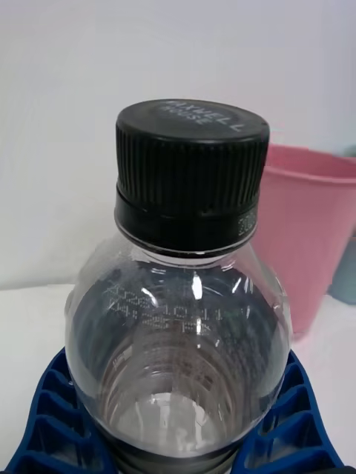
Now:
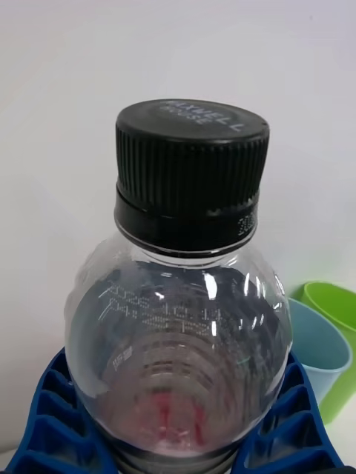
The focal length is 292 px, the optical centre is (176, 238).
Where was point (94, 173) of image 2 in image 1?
[216, 3]
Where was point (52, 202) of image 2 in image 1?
[185, 31]
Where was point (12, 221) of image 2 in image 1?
[158, 49]
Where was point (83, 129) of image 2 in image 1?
out of view
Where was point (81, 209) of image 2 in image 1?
[206, 40]
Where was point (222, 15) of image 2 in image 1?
out of view
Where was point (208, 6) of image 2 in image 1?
out of view
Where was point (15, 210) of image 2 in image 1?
[161, 38]
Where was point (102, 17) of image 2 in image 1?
out of view
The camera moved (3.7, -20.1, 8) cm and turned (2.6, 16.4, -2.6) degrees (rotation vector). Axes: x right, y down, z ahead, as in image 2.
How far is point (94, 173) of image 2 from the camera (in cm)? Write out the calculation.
Match in image 1: (216, 3)
Lens distortion: small
Corrected for the turn = (216, 3) rotated by (-2.6, -16.4, 2.6) degrees = (142, 25)
Parallax in y = 25 - 173 = -148 px
Pixels from centre = 25 - 238 = -213 px
Depth = (focal length * move down - pixels from centre * move ahead) / parallax = (292 * (-20.1) - (-213) * 8) / (-148) = (-5869.2 - (-1704)) / (-148) = -4165.2 / (-148) = 28.1 cm
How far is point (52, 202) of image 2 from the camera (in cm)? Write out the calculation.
Match in image 1: (185, 31)
Lens distortion: small
Corrected for the turn = (185, 31) rotated by (-2.6, -16.4, 2.6) degrees = (110, 44)
Parallax in y = 44 - 202 = -158 px
Pixels from centre = 44 - 238 = -194 px
Depth = (focal length * move down - pixels from centre * move ahead) / parallax = (292 * (-20.1) - (-194) * 8) / (-158) = (-5869.2 - (-1552)) / (-158) = -4317.2 / (-158) = 27.3 cm
